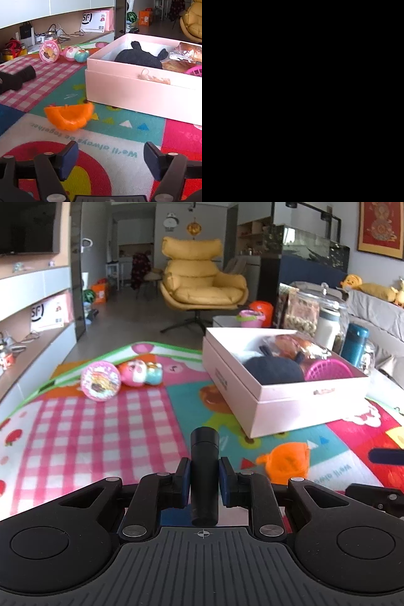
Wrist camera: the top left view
<question>Is the breadth of the pumpkin toy at pixel (x=69, y=116) smaller than 0.06 m? Answer in JSON.</question>
<answer>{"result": true}</answer>
<question>How long is the pumpkin toy at pixel (x=69, y=116) please? Use m. Answer in JSON.</question>
<answer>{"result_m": 0.055}</answer>
